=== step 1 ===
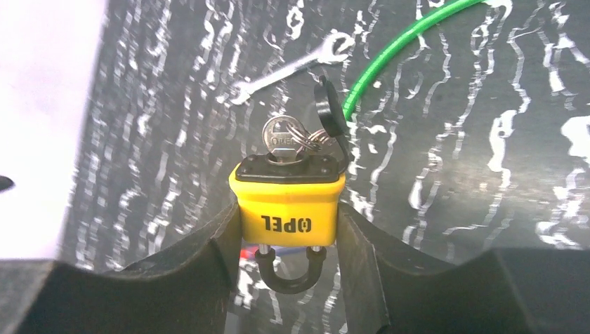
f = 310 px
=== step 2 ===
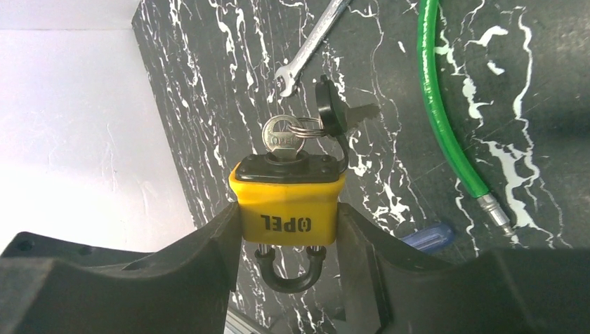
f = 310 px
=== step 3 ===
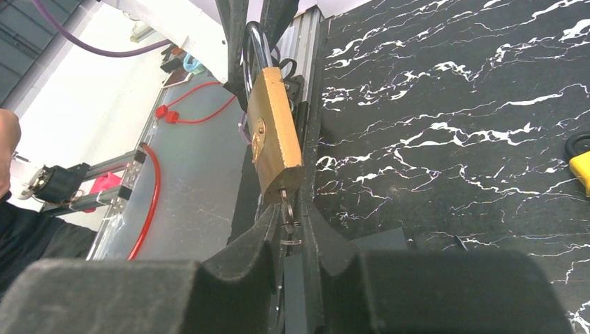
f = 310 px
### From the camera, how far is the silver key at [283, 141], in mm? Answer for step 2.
132 millimetres

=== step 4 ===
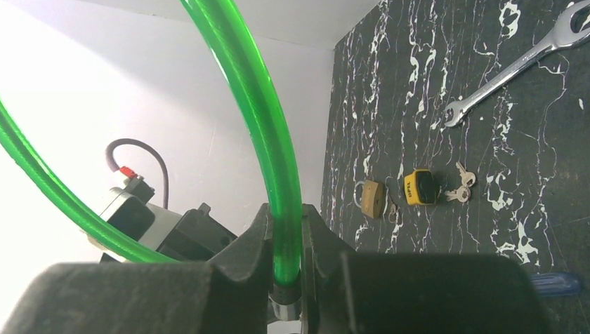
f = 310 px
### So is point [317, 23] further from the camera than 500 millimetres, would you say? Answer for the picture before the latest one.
yep

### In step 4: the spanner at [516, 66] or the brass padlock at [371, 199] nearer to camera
the spanner

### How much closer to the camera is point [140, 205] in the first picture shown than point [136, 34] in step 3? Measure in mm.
768 millimetres

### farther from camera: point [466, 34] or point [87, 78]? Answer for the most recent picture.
point [87, 78]

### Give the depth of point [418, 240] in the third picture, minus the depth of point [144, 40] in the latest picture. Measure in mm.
-464 millimetres

